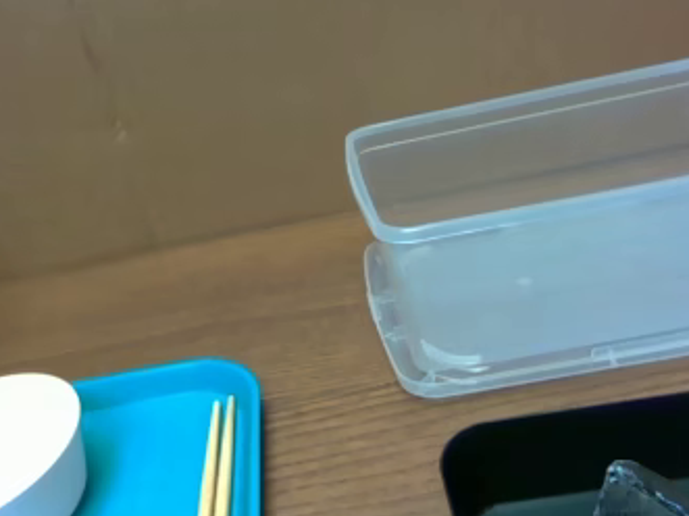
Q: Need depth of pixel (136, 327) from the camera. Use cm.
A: 51.0cm
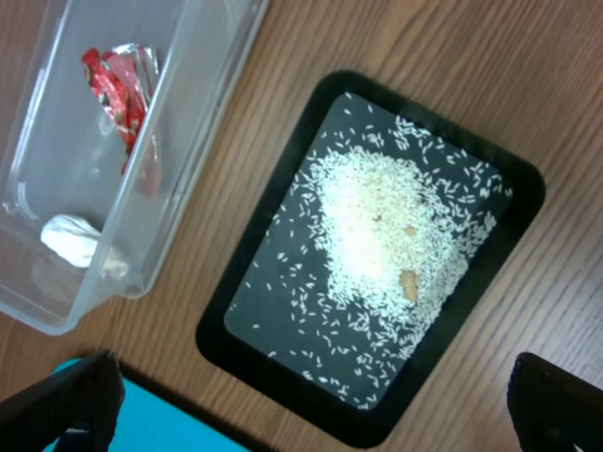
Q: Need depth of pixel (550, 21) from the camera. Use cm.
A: 30.0cm
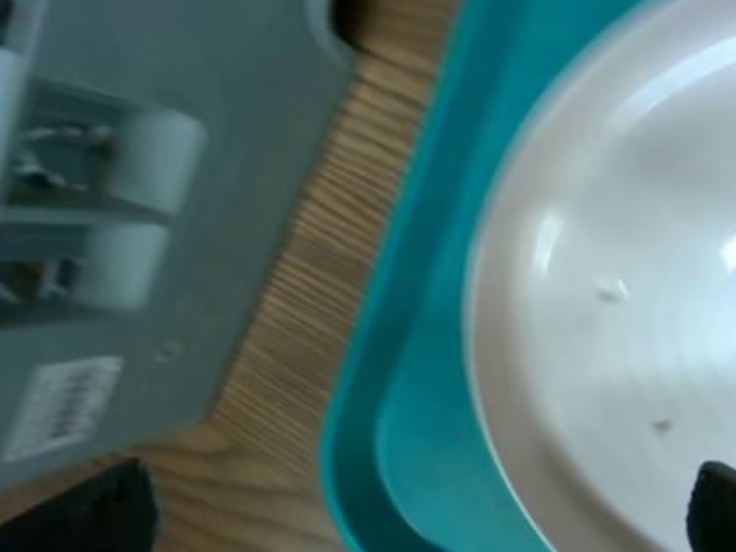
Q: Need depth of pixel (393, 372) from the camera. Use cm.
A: 19.9cm
